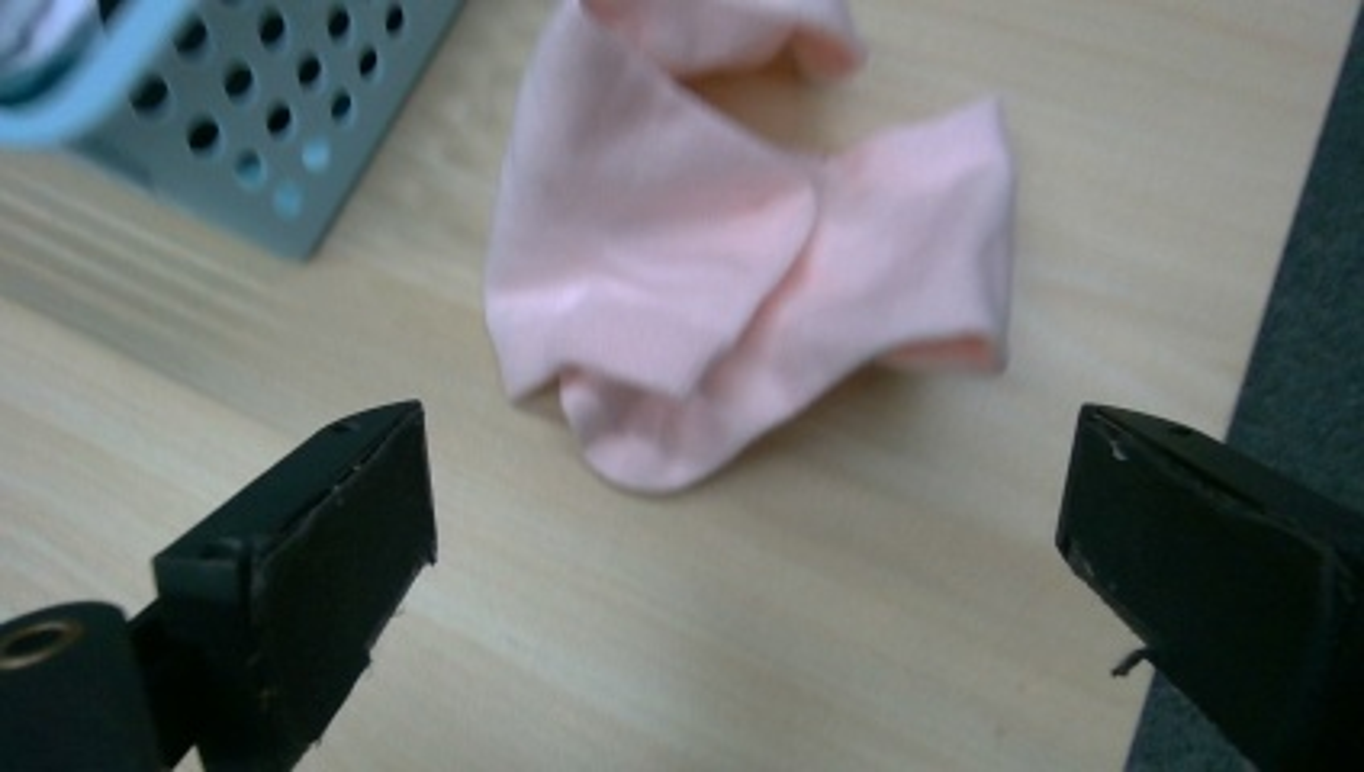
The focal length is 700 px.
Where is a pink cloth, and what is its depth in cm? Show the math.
Location: (718, 265)
Edge pixels: (493, 246), (1008, 246)
Span in pixels = 1008 - 493 = 515 px
Physical span ≈ 14.5 cm
Distance from the camera = focal length · physical span / span in pixels = 700 · 14.5 / 515 = 19.7 cm
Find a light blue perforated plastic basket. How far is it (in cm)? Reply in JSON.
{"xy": [230, 98], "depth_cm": 15.9}
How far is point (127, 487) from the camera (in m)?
0.200
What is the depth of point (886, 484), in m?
0.180
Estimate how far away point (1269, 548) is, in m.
0.062
